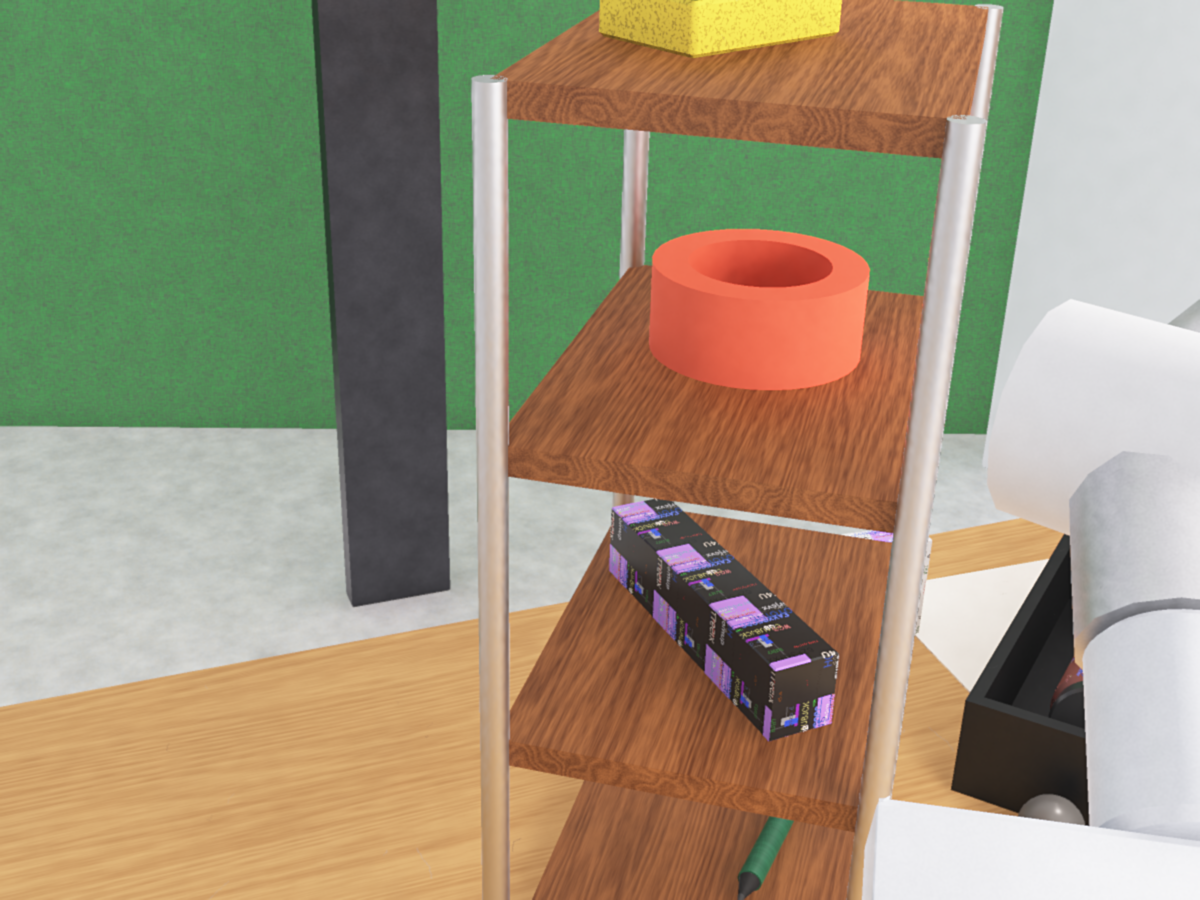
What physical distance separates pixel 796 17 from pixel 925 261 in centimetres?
281.3

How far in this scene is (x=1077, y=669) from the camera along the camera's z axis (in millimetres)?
1002

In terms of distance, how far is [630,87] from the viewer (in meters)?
0.606

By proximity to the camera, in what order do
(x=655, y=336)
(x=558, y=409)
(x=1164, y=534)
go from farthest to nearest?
1. (x=655, y=336)
2. (x=558, y=409)
3. (x=1164, y=534)

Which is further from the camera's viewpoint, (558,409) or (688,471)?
(558,409)

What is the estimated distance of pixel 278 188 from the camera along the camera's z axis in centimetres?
329.2

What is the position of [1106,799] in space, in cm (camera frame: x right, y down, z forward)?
(12.3, 8.5, 35.9)

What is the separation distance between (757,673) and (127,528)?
101.29 inches

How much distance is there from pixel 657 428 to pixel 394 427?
2.048 m

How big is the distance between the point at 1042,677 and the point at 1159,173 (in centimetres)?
192.8

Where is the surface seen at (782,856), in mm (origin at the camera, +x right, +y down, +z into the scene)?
(115, 256, 934)

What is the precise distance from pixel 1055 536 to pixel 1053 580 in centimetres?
22.0

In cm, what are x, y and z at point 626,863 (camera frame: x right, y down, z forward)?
(1.6, 25.7, 92.5)

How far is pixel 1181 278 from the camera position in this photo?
9.099 ft

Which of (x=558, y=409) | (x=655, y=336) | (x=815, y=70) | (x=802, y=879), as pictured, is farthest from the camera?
(x=802, y=879)

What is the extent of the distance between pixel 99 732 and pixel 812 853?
19.93 inches

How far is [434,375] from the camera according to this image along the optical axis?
8.860ft

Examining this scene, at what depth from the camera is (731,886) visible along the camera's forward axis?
90.9cm

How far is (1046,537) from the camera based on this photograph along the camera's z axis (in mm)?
1344

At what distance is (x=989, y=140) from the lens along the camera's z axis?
329.8 centimetres

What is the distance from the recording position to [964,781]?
1.010 meters

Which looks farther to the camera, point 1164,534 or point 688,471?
point 688,471

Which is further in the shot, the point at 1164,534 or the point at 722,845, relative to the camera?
the point at 722,845
